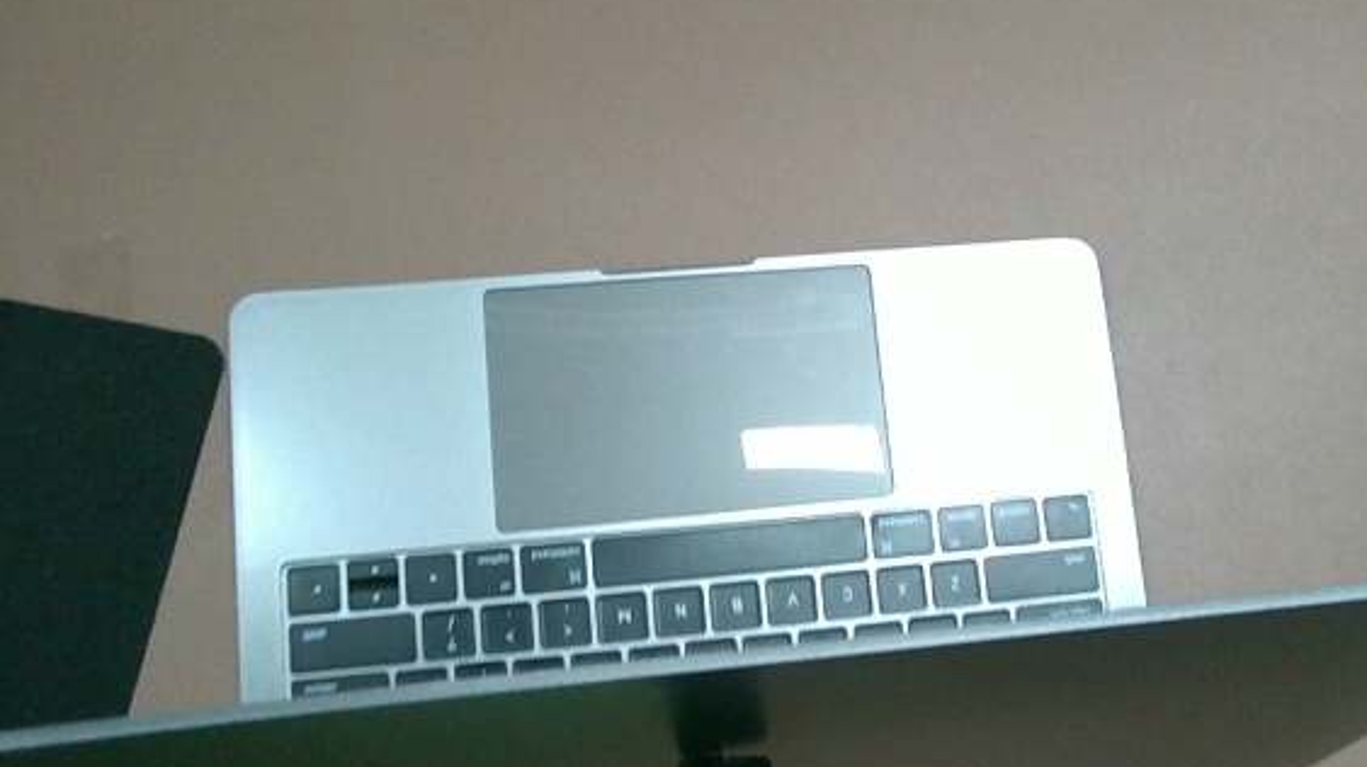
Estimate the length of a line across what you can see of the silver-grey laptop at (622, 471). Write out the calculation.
Physical size ≈ 30.2 cm
Endpoints: (236, 499), (1123, 437)
Size in the image = √((1123 - 236)² + (499 - 437)²) = 889 px
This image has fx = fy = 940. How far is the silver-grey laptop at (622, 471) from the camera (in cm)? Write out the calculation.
Distance = focal length × physical size / size in the image = 940 × 30.2 / 889 = 31.9 cm
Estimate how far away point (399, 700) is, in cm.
13.2
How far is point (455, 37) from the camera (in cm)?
34.2
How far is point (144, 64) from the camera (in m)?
0.33
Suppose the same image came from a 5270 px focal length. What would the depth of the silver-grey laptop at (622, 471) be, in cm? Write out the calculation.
Distance = focal length × physical size / size in the image = 5270 × 30.2 / 889 = 179.0 cm
